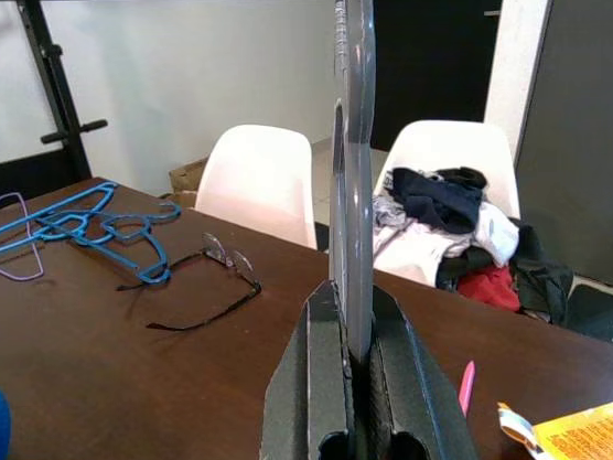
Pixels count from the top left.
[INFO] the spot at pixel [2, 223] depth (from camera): 29.6 inches.
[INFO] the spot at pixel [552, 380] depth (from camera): 16.3 inches.
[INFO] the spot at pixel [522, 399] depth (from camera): 15.5 inches.
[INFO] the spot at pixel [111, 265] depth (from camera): 24.9 inches.
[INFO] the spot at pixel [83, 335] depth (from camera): 19.7 inches.
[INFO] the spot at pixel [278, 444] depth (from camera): 2.6 inches.
